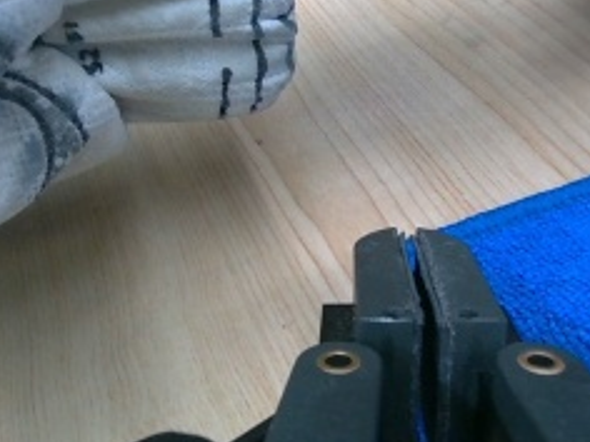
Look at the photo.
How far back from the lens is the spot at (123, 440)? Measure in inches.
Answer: 5.3
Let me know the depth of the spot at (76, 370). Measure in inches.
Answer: 5.8
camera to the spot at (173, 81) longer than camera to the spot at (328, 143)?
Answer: no
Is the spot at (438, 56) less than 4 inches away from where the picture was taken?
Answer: no
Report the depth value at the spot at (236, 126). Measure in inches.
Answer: 7.3
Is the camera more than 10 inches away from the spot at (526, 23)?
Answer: no
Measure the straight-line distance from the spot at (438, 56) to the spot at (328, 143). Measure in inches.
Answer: 2.0
